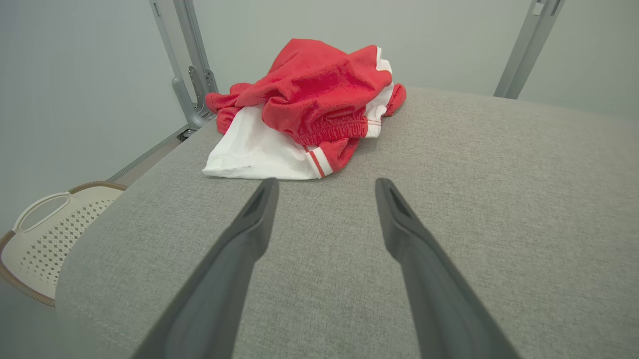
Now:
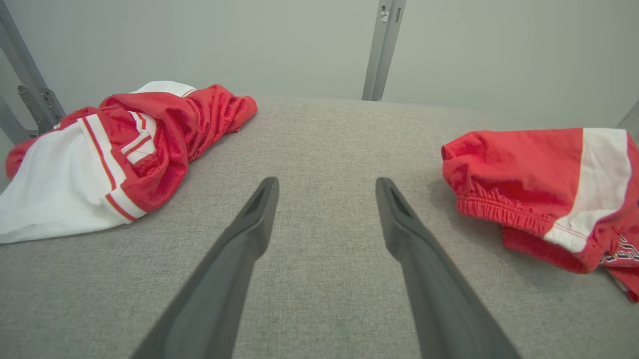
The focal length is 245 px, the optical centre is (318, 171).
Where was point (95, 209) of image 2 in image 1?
[296, 163]
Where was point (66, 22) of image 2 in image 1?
[231, 15]
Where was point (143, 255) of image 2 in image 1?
[333, 205]
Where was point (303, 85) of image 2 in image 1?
[428, 80]
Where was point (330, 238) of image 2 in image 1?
[506, 227]
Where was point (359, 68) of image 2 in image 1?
[496, 65]
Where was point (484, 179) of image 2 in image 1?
out of view
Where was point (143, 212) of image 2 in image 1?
[331, 170]
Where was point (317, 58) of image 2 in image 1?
[450, 52]
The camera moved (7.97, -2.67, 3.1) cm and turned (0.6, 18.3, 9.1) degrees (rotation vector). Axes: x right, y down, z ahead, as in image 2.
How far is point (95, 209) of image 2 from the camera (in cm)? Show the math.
Match in image 1: (296, 163)
Lens distortion: too large to triangulate
Depth by eye ≈ 18.5 cm
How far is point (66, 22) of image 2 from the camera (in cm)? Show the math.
Match in image 1: (231, 15)
Lens distortion: too large to triangulate
Depth by eye ≈ 53.8 cm
